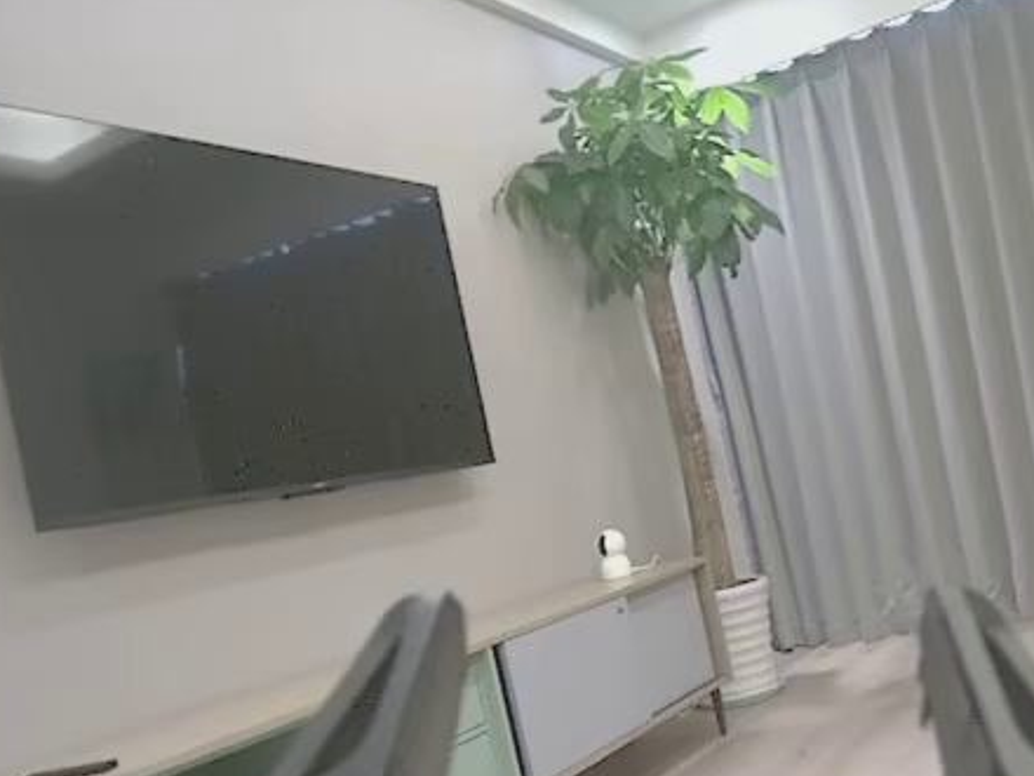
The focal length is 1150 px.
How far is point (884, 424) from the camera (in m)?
4.010
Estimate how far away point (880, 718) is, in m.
3.012
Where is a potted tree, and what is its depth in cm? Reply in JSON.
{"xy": [642, 177], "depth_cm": 325.8}
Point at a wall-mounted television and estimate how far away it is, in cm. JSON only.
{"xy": [215, 316], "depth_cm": 222.4}
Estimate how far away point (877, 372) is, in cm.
399.1
